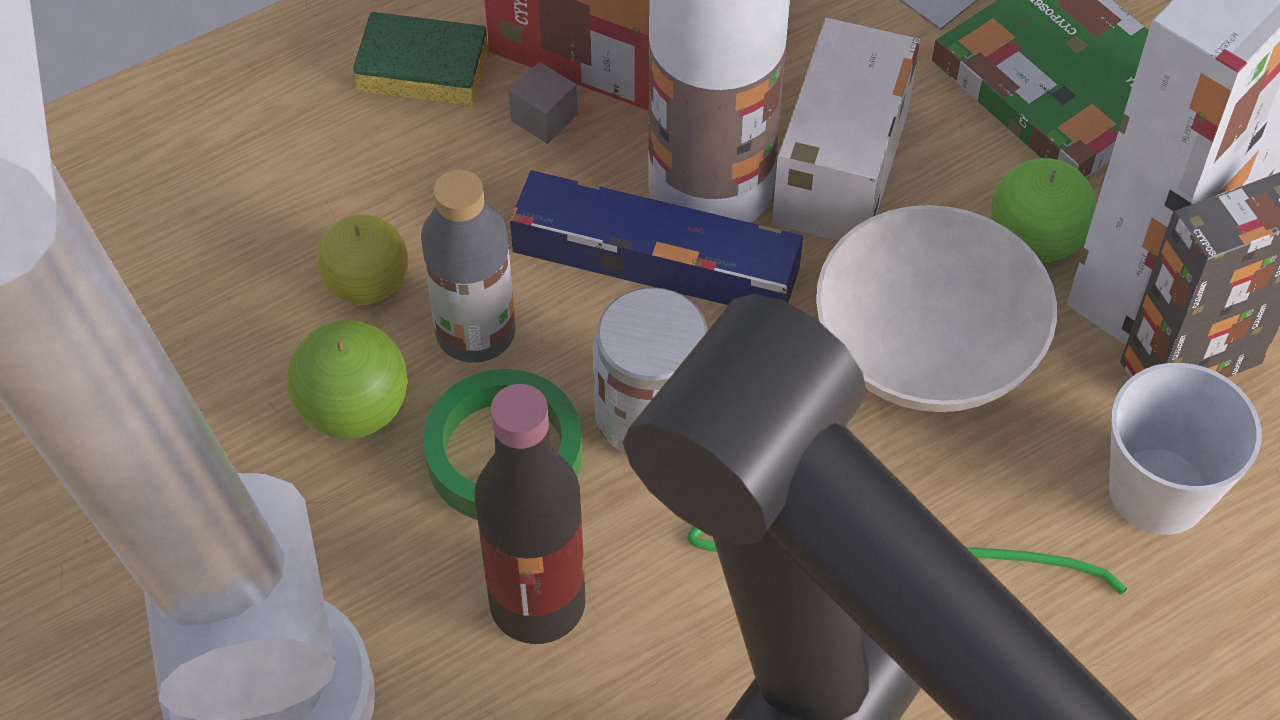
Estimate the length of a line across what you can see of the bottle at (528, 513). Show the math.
Physical size ≈ 5.8 cm
Edge pixels: (477, 517), (580, 510)
Apparent size = √((580 - 477)² + (517 - 510)²) = 103 px
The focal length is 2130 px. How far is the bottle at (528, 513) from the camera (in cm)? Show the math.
Distance from the camera = focal length · physical size / apparent size = 2130 · 5.8 / 103 = 119.9 cm
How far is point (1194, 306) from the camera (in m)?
1.300
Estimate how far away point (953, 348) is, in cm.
141.8
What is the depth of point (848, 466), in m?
0.895
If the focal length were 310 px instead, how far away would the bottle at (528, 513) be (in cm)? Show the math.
Distance from the camera = focal length · physical size / apparent size = 310 · 5.8 / 103 = 17.5 cm
